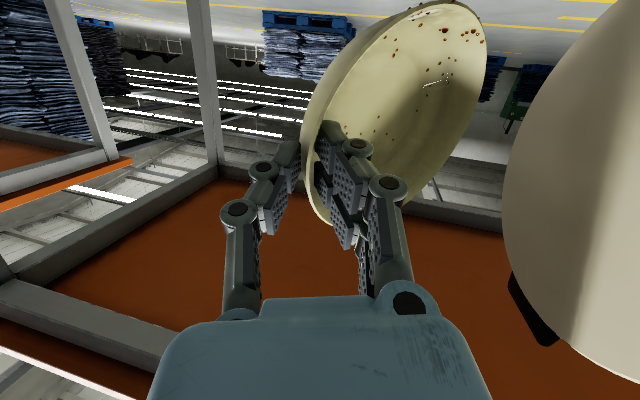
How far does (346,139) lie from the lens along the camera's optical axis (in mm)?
121

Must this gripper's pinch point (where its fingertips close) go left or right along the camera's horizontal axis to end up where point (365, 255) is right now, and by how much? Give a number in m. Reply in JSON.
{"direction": "right", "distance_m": 0.026}

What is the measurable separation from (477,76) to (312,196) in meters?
0.142

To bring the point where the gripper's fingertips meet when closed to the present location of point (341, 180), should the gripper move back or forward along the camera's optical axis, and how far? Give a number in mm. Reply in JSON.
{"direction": "back", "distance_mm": 36}

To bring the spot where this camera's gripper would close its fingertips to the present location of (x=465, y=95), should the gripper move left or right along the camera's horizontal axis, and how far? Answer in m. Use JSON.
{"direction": "right", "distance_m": 0.116}

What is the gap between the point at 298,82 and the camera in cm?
1877.1

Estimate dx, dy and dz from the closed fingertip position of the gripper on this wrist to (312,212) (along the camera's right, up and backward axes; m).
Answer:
(-0.011, -0.052, -0.444)

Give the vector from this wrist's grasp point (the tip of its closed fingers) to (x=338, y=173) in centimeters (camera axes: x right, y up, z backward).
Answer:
(1.5, -1.0, 3.2)

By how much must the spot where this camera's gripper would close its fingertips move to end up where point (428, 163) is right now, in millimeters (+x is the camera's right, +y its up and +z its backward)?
(104, 10, -77)

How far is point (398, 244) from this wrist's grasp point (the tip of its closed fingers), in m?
0.084

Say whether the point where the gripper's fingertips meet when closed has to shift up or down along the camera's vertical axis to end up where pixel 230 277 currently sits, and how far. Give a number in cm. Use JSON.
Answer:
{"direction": "down", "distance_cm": 4.8}

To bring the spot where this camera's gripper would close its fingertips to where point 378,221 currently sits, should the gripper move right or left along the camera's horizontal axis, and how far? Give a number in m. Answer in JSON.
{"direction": "right", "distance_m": 0.026}

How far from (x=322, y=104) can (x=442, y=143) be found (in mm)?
143

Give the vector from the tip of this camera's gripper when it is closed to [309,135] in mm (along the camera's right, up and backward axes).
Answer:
(1, 10, 20)

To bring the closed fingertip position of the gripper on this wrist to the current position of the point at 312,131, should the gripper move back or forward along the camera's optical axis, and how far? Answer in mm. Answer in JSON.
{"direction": "back", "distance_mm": 23}

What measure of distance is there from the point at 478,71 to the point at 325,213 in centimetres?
14.2

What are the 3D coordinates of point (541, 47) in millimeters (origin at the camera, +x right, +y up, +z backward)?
(2809, 1934, -3118)

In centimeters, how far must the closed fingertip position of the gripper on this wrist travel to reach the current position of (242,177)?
58.2

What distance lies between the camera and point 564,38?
2.405 meters

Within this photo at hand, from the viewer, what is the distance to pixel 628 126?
154mm
